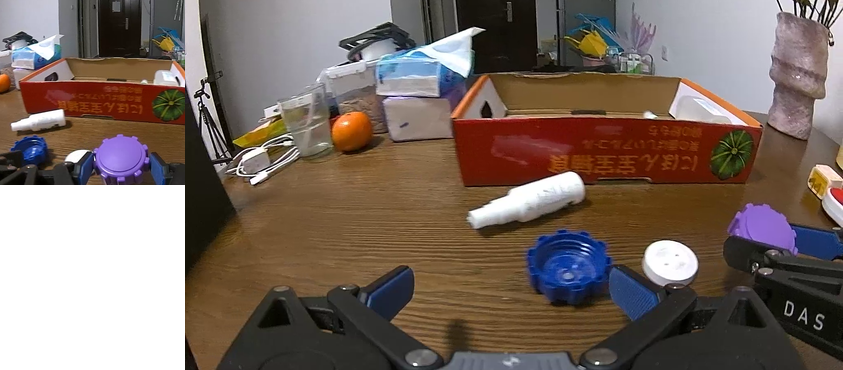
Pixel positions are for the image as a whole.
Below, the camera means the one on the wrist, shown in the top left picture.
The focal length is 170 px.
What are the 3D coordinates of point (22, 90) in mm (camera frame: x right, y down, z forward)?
(-145, -9, 333)

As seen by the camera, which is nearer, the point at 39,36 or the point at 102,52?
the point at 39,36

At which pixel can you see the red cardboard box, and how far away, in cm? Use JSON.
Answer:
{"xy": [107, 103], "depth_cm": 29.1}

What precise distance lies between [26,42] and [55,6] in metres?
2.35

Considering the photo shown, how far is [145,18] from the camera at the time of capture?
4164 millimetres

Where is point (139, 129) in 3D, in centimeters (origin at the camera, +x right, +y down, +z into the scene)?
(7.7, 6.0, 27.0)

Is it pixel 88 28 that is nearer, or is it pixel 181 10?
pixel 181 10

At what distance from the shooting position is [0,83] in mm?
495

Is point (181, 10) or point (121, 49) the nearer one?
point (181, 10)

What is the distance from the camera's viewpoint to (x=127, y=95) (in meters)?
0.28

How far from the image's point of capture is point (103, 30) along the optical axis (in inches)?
180.76

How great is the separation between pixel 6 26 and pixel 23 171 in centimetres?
350.7

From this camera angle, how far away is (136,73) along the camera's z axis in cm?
48.4

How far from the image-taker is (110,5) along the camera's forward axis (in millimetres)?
4281

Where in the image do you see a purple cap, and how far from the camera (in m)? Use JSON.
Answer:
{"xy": [120, 162], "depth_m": 0.124}

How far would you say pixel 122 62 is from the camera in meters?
0.48

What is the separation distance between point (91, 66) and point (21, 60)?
21.3cm

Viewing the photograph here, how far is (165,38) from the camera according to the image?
2.50 metres

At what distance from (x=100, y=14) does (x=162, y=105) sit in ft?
15.55

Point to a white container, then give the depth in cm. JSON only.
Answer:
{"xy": [165, 77], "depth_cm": 30.2}
